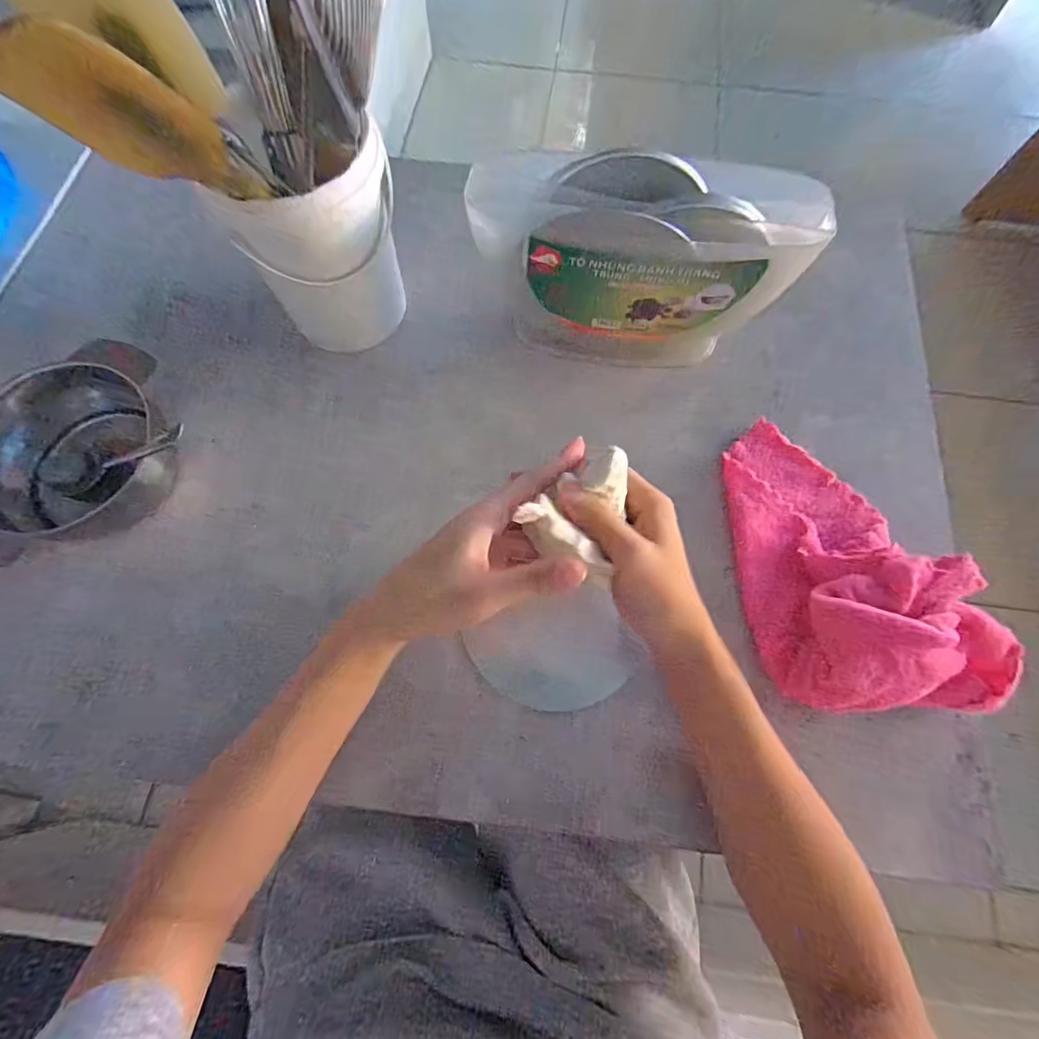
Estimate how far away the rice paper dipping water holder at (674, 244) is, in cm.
35.9
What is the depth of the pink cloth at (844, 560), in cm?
34.0
